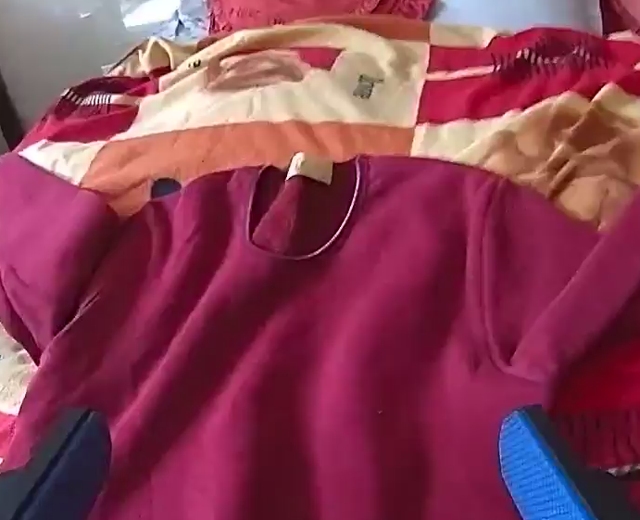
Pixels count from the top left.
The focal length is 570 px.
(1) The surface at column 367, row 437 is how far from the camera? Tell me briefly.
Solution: It's about 30 centimetres away.
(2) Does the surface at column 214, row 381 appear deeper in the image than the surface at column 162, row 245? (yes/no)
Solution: no
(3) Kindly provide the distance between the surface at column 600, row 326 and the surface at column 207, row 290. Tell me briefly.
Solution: That's roughly 26 centimetres.
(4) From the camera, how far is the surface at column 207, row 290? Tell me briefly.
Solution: It's about 39 centimetres away.
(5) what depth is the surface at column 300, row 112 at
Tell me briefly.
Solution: I'd estimate 52 centimetres.
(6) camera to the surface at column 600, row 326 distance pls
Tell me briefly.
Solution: 29 centimetres, roughly.
